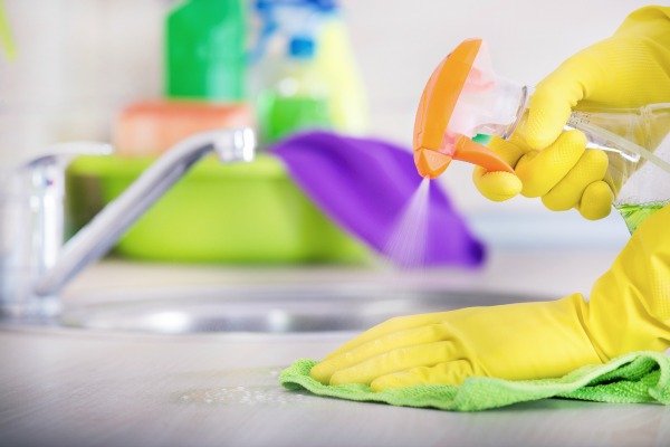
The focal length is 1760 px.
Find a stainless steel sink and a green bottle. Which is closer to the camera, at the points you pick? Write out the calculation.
Stainless steel sink: at (270, 310), depth ≈ 166.2 cm
Green bottle: at (294, 95), depth ≈ 202.9 cm
Depths: 166.2 < 202.9
Closer to the camera: stainless steel sink
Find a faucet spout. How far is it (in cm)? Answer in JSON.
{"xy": [141, 202], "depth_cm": 143.9}
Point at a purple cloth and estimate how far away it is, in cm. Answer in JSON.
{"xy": [375, 192], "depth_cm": 181.3}
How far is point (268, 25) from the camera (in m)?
2.043
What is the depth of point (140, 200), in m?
1.434
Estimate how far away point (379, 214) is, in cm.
180.9
